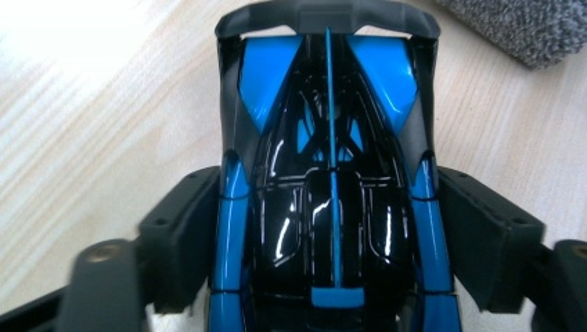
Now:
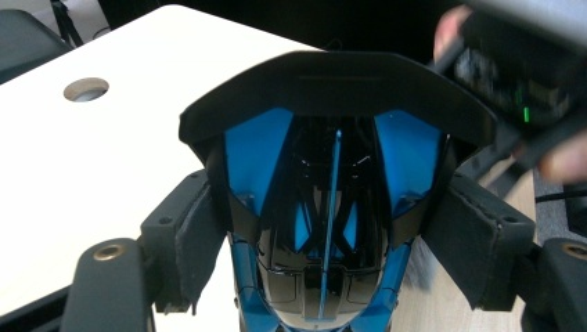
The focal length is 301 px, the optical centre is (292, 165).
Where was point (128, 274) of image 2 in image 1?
on the gripper
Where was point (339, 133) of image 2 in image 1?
moved
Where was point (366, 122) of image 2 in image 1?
moved
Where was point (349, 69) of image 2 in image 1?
moved
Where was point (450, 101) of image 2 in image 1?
moved
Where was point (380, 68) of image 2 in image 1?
moved
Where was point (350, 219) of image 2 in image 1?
moved
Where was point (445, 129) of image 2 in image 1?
moved
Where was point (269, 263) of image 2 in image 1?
moved
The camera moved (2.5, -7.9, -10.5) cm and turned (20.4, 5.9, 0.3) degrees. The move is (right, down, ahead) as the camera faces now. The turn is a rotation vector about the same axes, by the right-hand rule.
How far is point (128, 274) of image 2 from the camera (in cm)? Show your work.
Match in image 1: it moves with the camera, so can't triangulate
Estimated depth ≈ 5.5 cm
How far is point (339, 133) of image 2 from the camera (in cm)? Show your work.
Match in image 1: it moved, so can't triangulate
Estimated depth ≈ 7.0 cm
